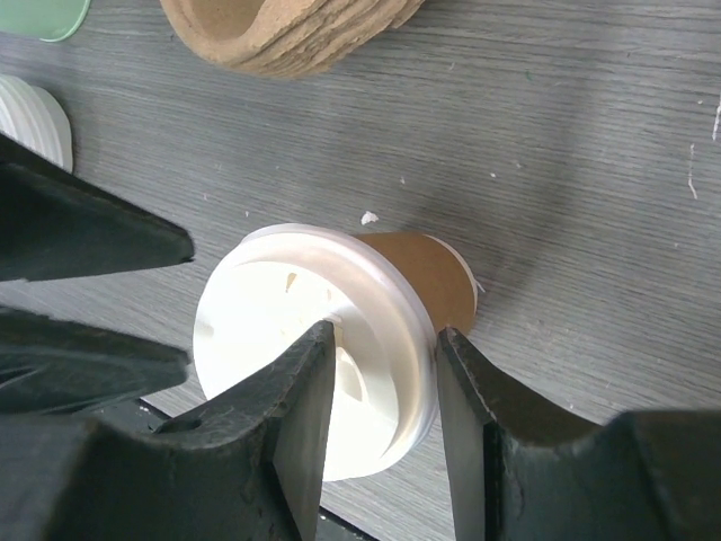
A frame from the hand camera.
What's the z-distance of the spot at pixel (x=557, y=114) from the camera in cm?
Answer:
Close to 19.5 centimetres.
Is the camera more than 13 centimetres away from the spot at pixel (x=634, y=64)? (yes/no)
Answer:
yes
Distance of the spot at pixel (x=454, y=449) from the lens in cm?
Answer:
10.5 centimetres.
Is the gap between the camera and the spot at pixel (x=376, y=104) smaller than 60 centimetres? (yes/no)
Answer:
yes
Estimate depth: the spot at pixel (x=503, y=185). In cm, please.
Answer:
Roughly 21.2 centimetres from the viewpoint.
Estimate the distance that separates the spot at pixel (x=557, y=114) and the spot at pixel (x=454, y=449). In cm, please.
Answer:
About 14.9 centimetres.
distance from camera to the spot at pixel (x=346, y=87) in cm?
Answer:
I'd say 24.3 centimetres.
